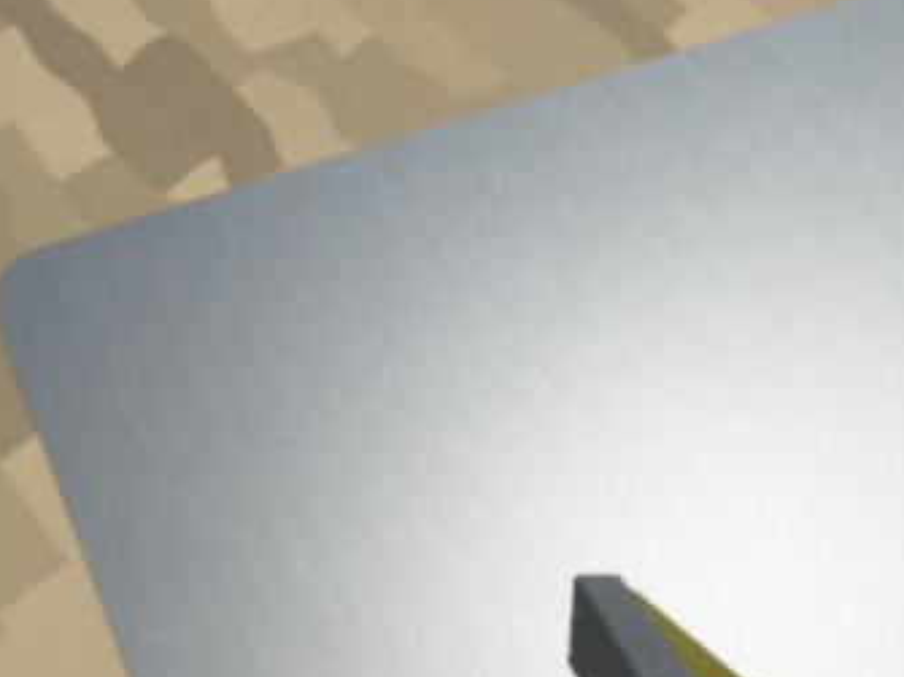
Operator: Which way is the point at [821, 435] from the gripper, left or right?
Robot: right
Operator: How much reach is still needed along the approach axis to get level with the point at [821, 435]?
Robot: approx. 12.0cm
